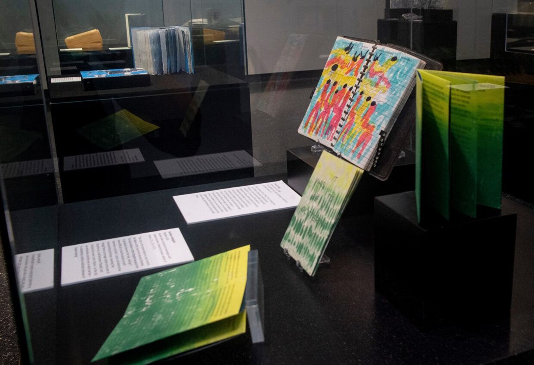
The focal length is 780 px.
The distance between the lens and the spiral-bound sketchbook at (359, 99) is 4 ft.
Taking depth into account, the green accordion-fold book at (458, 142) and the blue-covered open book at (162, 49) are 5 ft apart.
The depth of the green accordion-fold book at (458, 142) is 3 ft.
